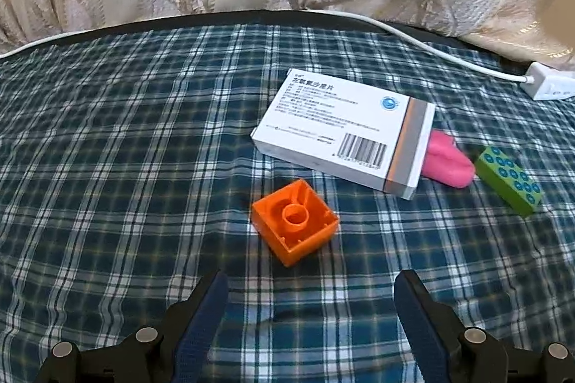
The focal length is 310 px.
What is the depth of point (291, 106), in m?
0.19
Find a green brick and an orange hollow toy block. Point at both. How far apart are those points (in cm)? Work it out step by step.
Green brick: at (496, 167), depth ≈ 20.2 cm
Orange hollow toy block: at (295, 222), depth ≈ 15.5 cm
Gap in the image plane ≈ 15.1 cm
Depth gap = 20.2 − 15.5 = 4.7 cm
Distance = √(gap in the image plane² + depth gap²) = √(15.1² + 4.7²) = 15.8 cm
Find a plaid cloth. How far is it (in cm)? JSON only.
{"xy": [77, 183], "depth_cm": 16.9}
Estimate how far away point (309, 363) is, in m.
0.13
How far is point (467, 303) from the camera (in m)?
0.15
